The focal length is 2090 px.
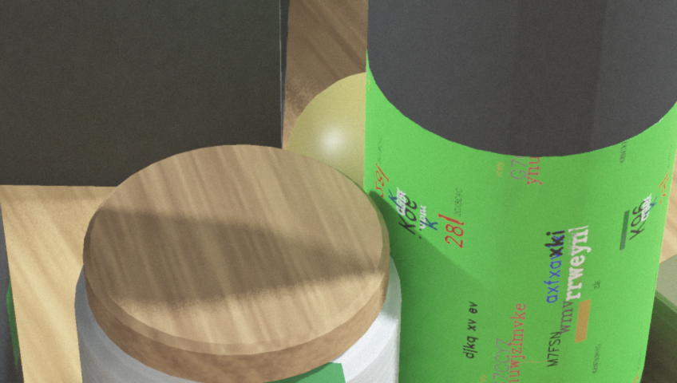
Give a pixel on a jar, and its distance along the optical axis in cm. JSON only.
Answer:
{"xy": [238, 275], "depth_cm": 55.0}

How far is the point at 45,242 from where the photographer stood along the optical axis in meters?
0.744

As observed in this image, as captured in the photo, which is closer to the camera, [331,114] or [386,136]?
[386,136]

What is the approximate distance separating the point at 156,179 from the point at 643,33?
0.142 m

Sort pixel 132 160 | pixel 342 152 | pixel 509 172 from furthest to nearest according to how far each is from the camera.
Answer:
pixel 132 160 > pixel 342 152 > pixel 509 172

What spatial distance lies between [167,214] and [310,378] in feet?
0.204

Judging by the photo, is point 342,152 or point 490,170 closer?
point 490,170

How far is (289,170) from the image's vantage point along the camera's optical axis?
1.908 feet

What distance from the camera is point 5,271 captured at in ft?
1.786

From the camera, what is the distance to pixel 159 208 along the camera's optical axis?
22.41 inches

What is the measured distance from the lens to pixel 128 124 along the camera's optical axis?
746mm

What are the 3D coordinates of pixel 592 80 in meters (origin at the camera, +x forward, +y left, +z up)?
(0.528, -0.064, 0.028)

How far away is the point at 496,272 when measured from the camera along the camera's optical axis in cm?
57.1

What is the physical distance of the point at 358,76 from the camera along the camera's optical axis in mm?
714

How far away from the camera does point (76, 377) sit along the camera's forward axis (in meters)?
0.695

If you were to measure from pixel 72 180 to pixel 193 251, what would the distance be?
21.7cm

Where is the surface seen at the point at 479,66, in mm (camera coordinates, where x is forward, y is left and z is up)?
(526, -35, 31)

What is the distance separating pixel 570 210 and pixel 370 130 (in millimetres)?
62
